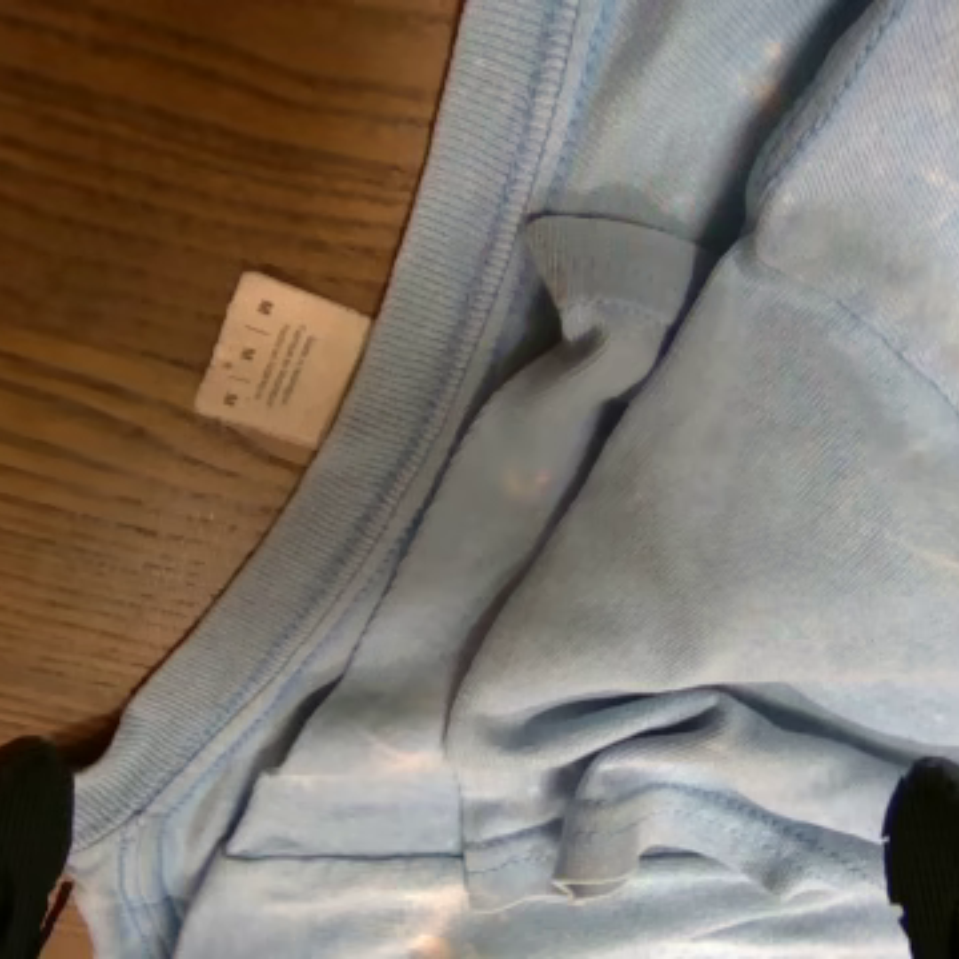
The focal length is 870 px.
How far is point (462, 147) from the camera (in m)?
0.133
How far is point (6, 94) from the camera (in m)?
0.127
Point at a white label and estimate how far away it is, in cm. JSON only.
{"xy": [289, 347], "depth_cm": 14.7}
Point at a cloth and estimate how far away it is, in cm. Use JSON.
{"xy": [869, 510], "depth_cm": 14.5}
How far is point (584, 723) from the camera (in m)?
0.170
